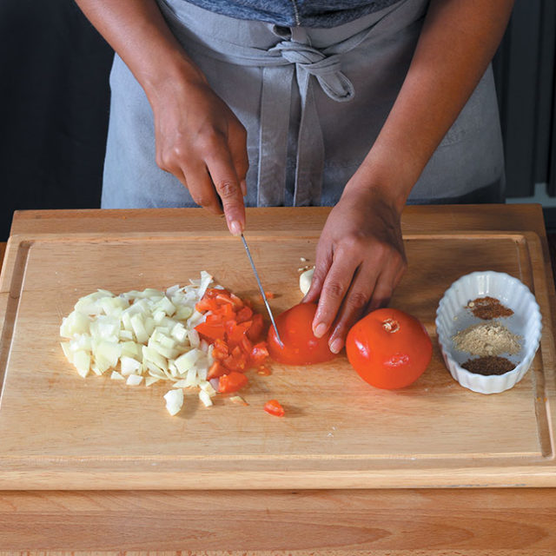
The camera sees the kitchen knife at a depth of 113.2 centimetres.
From the small white dish at (x=466, y=318) to the apron knot at (x=319, y=69) it is 27.1 centimetres.
The apron knot lies at roughly 117.1 centimetres from the camera.
From the viewpoint of this photo, the spot at (x=504, y=235) is 119.8 centimetres away.
From where the picture was taken, the small white dish is about 112.1 centimetres away.
The distance between the lens and the whole red tomato at (x=388, y=348) is 104.6 centimetres.
In terms of distance to the camera, between the spot at (x=328, y=135) and the spot at (x=369, y=432) the larger belongs to the spot at (x=328, y=135).
